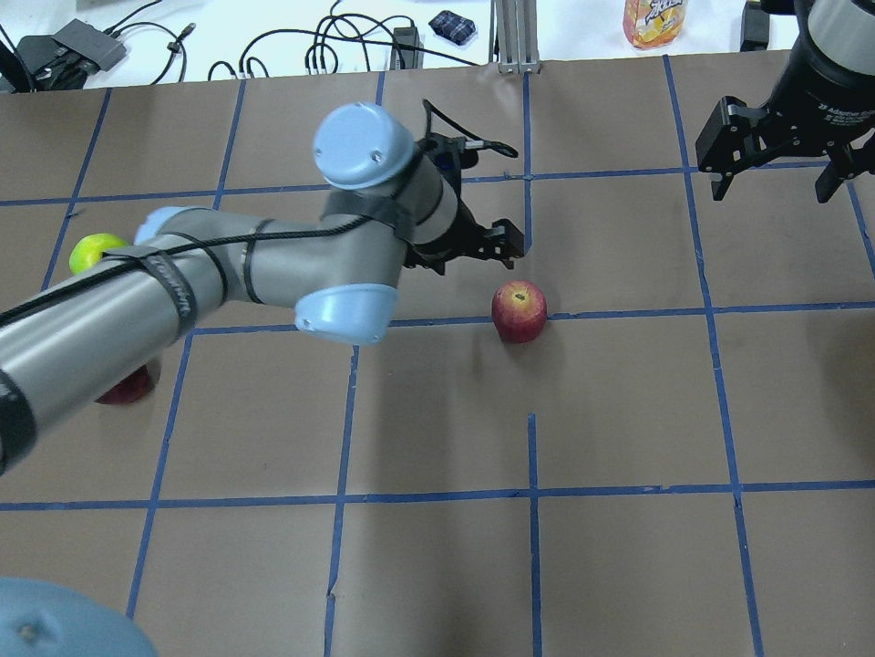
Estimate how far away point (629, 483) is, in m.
0.786
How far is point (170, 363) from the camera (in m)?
0.881
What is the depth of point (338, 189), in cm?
52.4
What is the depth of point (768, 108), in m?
0.462
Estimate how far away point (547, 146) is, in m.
1.002
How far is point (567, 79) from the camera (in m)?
1.053
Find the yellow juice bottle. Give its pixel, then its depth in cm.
(647, 25), 113.6 cm
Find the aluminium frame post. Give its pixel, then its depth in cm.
(513, 43), 100.8 cm
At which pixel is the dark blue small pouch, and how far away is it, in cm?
(454, 28), 120.3 cm
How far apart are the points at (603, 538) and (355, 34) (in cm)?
102.4
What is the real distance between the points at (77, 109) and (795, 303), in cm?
120.7
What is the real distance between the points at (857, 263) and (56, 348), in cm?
91.5
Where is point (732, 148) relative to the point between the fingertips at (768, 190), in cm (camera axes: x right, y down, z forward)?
-4.5, -2.6, -3.9
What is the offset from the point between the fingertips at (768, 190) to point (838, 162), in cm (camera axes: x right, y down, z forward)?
2.9, -0.7, -6.5
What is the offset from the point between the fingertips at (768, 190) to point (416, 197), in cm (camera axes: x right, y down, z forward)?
-31.1, 0.6, 0.4
